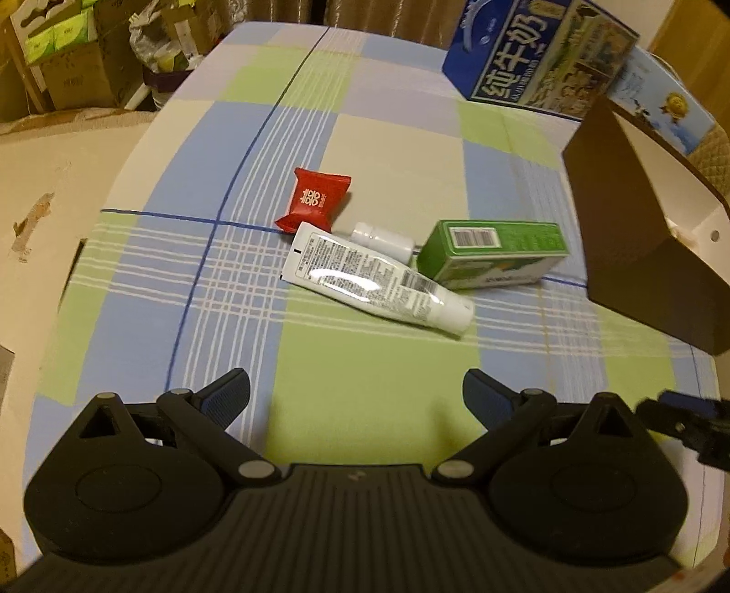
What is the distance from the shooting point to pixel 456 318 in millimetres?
233

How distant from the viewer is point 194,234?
0.254 metres

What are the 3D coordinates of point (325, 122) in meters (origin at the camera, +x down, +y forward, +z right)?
(-0.182, 0.338, -0.034)

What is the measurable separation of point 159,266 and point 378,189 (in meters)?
0.202

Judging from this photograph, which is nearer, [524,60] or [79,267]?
[79,267]

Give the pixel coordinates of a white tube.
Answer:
[379, 285]

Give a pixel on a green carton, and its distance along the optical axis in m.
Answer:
(493, 253), 0.224 m

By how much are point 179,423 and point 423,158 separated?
0.334 metres

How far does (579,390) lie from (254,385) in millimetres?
266

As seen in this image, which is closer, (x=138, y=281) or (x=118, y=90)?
(x=138, y=281)

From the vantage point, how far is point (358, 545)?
4.2 centimetres

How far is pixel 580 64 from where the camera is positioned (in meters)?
0.350

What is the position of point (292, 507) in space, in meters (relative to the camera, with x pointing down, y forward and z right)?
(0.038, 0.049, -0.011)

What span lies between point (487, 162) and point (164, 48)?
95.1 centimetres

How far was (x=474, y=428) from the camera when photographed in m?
0.219

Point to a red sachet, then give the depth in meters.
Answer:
(316, 200), 0.256 meters

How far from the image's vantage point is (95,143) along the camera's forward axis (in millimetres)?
638

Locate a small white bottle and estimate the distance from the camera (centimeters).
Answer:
[381,238], 25.3 centimeters

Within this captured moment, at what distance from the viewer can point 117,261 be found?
231mm

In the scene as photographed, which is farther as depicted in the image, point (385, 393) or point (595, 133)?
point (595, 133)

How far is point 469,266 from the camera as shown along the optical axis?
0.761 feet

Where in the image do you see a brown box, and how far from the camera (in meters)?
(639, 265), 0.226 meters
